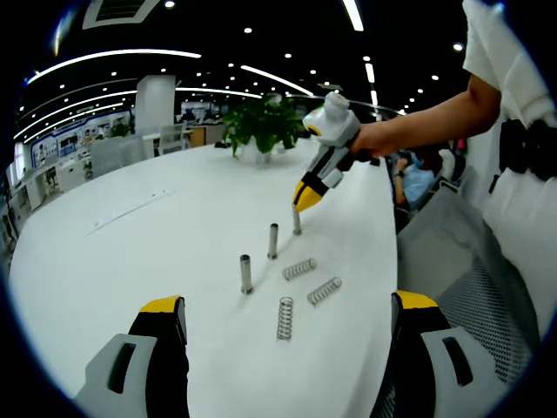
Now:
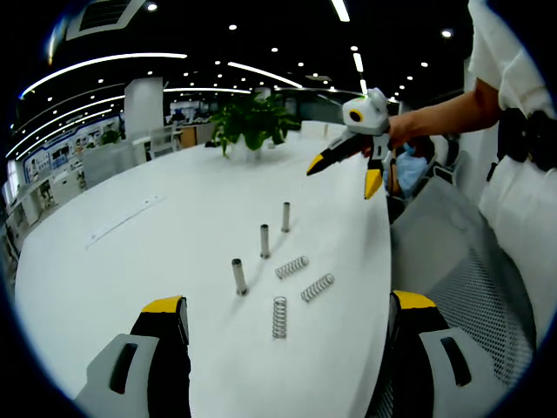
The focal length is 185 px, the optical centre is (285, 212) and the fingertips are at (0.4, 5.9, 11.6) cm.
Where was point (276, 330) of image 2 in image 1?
[280, 331]
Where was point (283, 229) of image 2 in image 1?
[294, 231]
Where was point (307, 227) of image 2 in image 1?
[316, 230]
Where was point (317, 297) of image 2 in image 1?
[323, 300]
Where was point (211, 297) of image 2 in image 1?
[214, 294]
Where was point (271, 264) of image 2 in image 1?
[278, 264]
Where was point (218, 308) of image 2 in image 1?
[221, 306]
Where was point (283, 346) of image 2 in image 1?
[287, 347]
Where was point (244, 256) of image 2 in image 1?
[251, 255]
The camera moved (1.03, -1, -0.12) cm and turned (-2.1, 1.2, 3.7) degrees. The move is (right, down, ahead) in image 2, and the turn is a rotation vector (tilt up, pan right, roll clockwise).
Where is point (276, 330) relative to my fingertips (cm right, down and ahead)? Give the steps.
Same point in image 1: (280, 331)
Lens distortion: too large to triangulate
Estimated depth ≈ 18.4 cm
Right of the camera ≈ -1.0 cm
Down from the camera ≈ 13.9 cm
Offset = (right, down, depth) − fingertips = (-1.0, 13.9, 18.4) − (0.4, 5.9, 11.6) = (-1.4, 8.0, 6.8) cm
Between the fingers? no
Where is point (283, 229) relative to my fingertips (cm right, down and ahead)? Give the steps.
Same point in image 1: (294, 231)
Lens distortion: small
Corrected for the turn = (294, 231) rotated by (2.1, -1.2, -3.7) degrees = (291, 224)
Shift in x = 291 − 283 = 8 px, too small to triangulate
Estimated depth ≈ 35.3 cm
Right of the camera = (x − centre x) × depth ÷ focal length = (283 − 285) × 35.3 ÷ 185 = -0.4 cm
Down from the camera = (y − centre y) × depth ÷ focal length = (229 − 212) × 35.3 ÷ 185 = 3.2 cm
Offset = (right, down, depth) − fingertips = (-0.4, 3.2, 35.3) − (0.4, 5.9, 11.6) = (-0.8, -2.7, 23.7) cm
Between the fingers? no
